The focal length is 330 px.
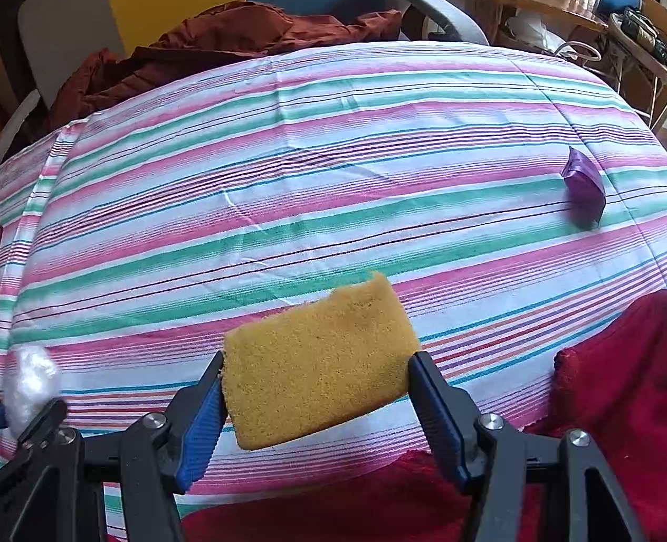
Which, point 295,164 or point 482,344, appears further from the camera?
point 295,164

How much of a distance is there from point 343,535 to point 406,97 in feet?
1.199

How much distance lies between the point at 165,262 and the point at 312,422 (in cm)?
18.4

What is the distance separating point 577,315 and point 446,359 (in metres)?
0.110

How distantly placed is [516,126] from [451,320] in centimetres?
22.8

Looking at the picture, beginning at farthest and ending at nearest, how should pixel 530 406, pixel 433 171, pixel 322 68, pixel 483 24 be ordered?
pixel 483 24, pixel 322 68, pixel 433 171, pixel 530 406

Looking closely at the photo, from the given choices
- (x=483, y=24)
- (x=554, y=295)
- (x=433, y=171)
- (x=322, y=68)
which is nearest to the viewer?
(x=554, y=295)

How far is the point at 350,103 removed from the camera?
0.296 meters

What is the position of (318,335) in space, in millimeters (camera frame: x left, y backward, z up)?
(5, -113, -23)

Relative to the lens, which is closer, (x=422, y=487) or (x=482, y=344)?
(x=422, y=487)

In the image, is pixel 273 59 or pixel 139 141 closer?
pixel 139 141

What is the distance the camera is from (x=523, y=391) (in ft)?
0.545

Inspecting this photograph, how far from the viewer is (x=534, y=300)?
193 mm

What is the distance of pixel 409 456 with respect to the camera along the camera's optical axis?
0.468ft

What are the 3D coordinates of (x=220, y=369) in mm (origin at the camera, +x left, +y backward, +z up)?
(38, -102, -34)

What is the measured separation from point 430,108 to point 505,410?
10.83 inches

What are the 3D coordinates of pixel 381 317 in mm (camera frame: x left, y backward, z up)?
(-18, -118, -17)

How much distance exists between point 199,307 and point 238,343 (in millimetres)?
114

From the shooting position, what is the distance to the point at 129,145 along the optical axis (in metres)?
0.297

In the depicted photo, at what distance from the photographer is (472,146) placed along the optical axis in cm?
26.2

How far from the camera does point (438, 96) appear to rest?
0.968 feet

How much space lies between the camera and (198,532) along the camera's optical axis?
0.122 meters

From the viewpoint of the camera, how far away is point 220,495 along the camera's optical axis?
0.148 meters
